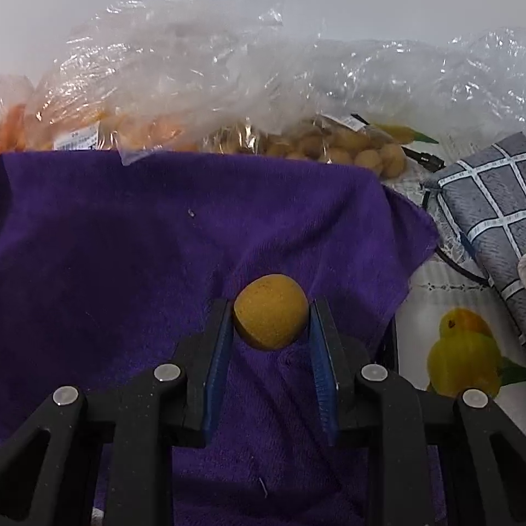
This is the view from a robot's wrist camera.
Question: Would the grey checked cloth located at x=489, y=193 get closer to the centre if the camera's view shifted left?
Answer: No

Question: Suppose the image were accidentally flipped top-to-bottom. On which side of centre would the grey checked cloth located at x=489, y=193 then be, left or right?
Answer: Right

